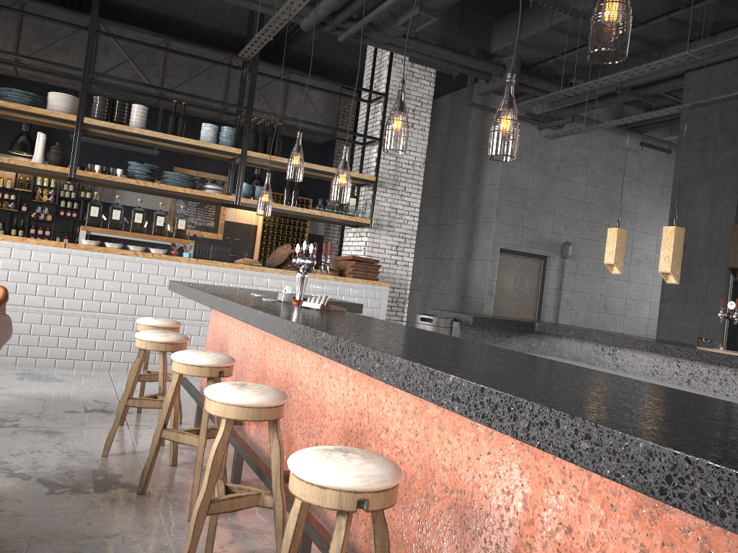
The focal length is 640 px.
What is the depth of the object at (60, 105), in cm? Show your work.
Opposite edges: (46, 106), (77, 104)
Physical span ≈ 36.0 cm
Span in the image = √((77 − 46)² + (106 − 104)²) = 31 px
Distance = focal length × physical span / span in the image = 640 × 36.0 / 31 = 743.2 cm
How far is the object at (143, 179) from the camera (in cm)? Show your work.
Opposite edges: (127, 175), (155, 180)
Physical span ≈ 33.7 cm
Span in the image = √((155 − 127)² + (180 − 175)²) = 28 px
Distance = focal length × physical span / span in the image = 640 × 33.7 / 28 = 770.3 cm
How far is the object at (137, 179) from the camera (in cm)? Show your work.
Opposite edges: (128, 178), (154, 179)
Physical span ≈ 31.8 cm
Span in the image = √((154 − 128)² + (179 − 178)²) = 26 px
Distance = focal length × physical span / span in the image = 640 × 31.8 / 26 = 782.8 cm
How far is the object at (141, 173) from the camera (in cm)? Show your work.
Opposite edges: (127, 173), (156, 176)
Physical span ≈ 35.5 cm
Span in the image = √((156 − 127)² + (176 − 173)²) = 29 px
Distance = focal length × physical span / span in the image = 640 × 35.5 / 29 = 783.4 cm
